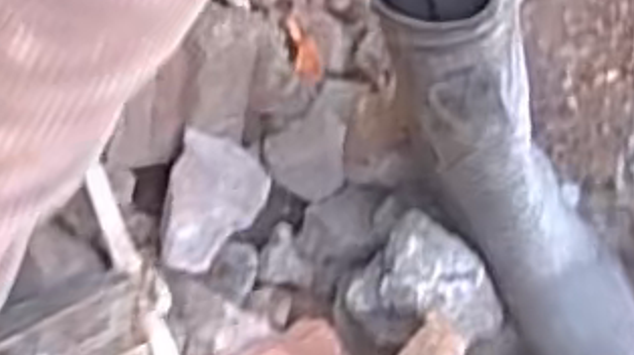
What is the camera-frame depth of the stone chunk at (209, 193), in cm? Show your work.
Edge pixels: (194, 129), (194, 275)
Actual span across the view ≈ 12.5 cm
Apparent span = 275 - 129 = 146 px
Focal length ≈ 1140 px
Depth = focal length * actual span / apparent span = 1140 * 12.5 / 146 = 97.6 cm
